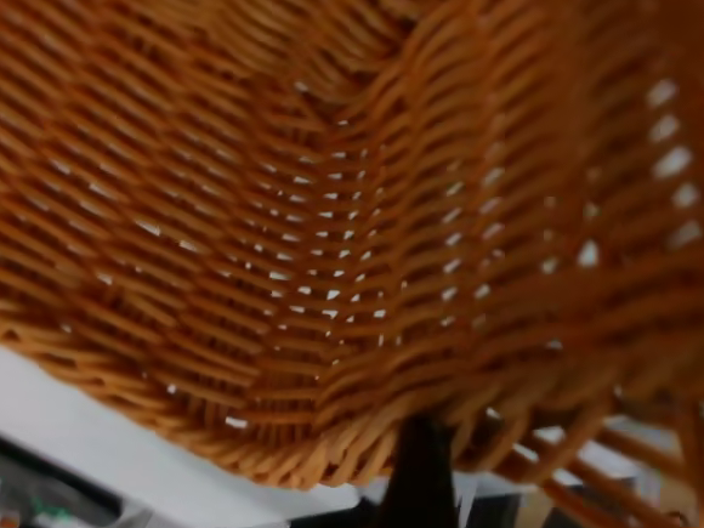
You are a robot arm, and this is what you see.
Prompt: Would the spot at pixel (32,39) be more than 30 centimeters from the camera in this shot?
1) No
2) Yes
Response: 1

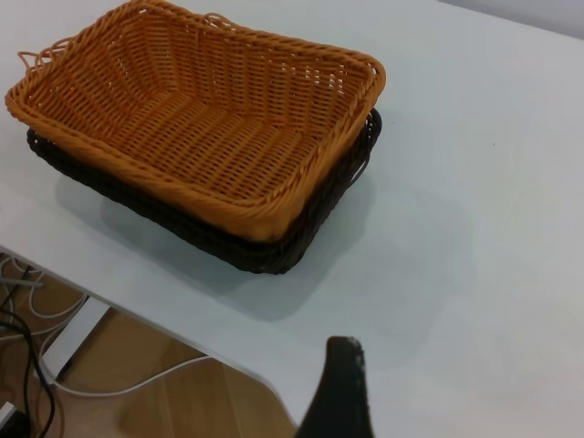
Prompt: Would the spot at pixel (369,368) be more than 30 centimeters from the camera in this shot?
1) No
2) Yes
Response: 2

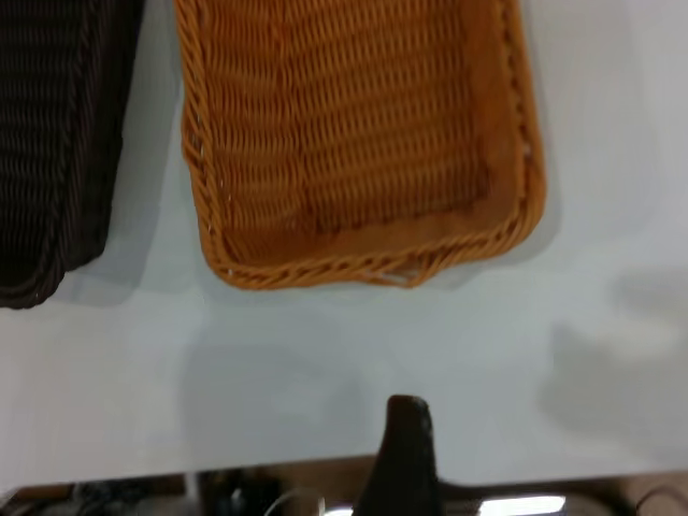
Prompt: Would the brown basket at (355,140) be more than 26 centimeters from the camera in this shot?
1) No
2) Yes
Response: 2

